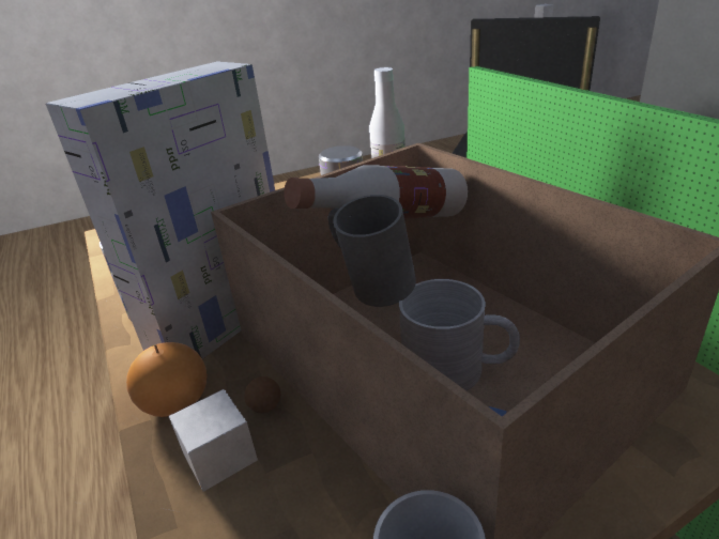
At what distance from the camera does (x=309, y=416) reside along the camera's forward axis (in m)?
0.532

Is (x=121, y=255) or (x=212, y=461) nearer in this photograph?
(x=212, y=461)

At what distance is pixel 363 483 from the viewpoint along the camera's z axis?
0.459 meters

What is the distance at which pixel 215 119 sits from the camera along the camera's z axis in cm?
55.3

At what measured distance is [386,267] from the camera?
500 millimetres

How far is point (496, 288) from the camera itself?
0.680m

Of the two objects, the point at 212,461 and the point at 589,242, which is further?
the point at 589,242

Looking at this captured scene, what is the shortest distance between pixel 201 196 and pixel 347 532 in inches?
14.15

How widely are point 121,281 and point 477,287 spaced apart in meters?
0.431

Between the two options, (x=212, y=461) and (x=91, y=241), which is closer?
(x=212, y=461)

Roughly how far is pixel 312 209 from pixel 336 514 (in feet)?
1.135

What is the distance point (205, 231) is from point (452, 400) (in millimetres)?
368

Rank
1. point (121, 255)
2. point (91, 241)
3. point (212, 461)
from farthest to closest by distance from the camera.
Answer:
1. point (91, 241)
2. point (121, 255)
3. point (212, 461)

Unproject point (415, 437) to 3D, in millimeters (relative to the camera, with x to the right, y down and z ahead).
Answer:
(41, 122, 375)

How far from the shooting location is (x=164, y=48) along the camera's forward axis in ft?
8.301

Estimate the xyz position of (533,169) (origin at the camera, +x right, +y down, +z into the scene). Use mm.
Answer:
(376, -216, 1104)

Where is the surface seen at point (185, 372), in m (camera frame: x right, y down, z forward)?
(-0.170, 0.102, 0.524)

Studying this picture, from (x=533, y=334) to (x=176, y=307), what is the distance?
15.94 inches

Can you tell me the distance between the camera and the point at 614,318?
1.791 feet

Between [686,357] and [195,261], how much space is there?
50.4 cm

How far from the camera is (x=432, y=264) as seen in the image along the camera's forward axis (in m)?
0.755

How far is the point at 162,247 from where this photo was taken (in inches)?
21.31

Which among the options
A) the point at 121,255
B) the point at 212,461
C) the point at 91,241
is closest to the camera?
the point at 212,461
